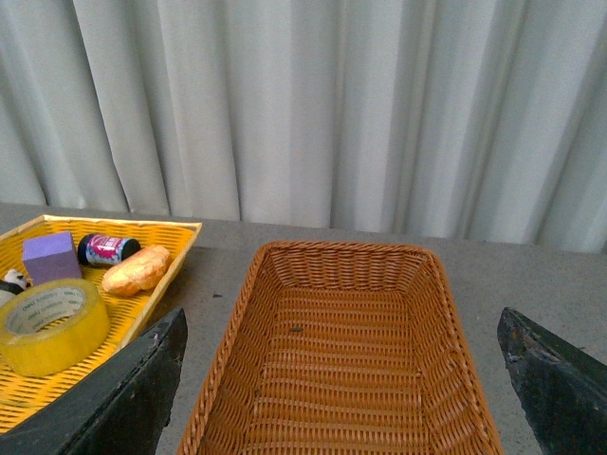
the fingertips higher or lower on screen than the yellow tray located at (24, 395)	higher
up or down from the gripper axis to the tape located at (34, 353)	down
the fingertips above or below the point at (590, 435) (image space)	above
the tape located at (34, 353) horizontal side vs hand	left
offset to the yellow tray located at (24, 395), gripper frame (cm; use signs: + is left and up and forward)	[29.9, -27.2, 17.4]
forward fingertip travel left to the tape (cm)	19.9
